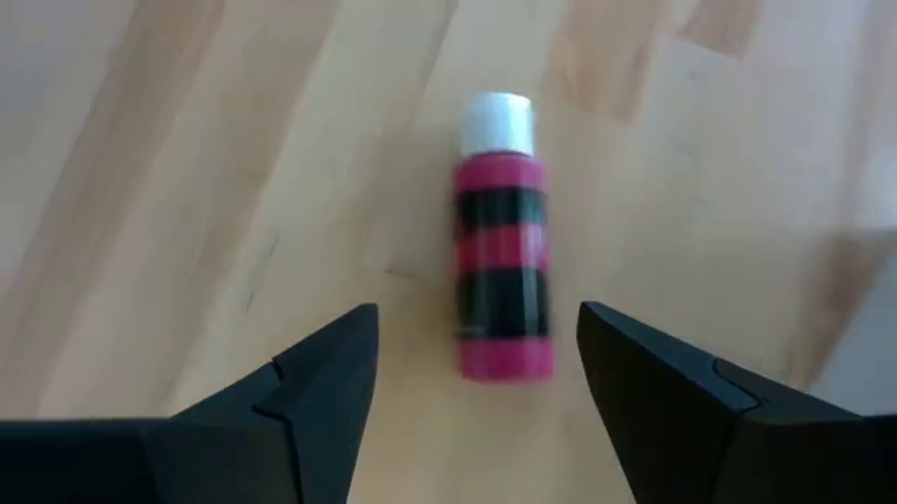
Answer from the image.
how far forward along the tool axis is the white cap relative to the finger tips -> 69 millimeters.
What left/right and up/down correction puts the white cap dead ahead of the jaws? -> 7 millimeters right; 39 millimeters up.
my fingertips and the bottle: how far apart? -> 43 millimeters.
